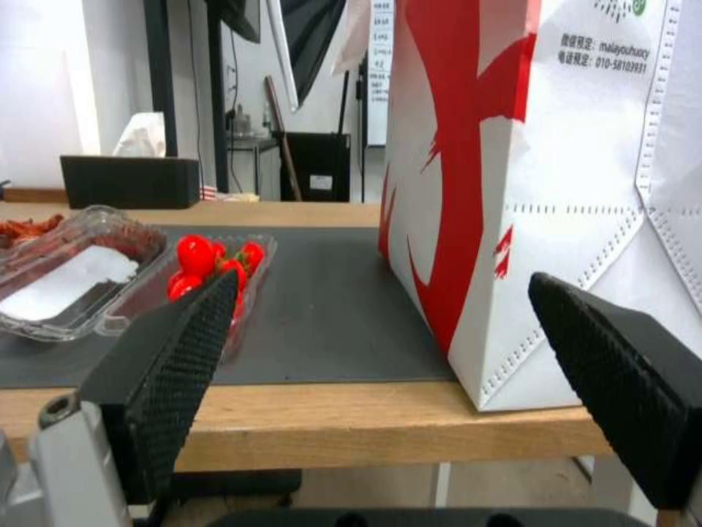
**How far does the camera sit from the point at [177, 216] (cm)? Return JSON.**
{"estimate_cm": 66.4}

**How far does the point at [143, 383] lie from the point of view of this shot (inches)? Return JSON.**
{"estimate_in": 3.0}

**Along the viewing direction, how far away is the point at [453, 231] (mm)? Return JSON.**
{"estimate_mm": 231}

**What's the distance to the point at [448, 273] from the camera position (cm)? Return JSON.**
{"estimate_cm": 23.9}

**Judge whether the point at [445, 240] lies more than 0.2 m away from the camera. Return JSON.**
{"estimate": true}

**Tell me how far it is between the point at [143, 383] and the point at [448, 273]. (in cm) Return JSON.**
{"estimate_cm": 19.7}

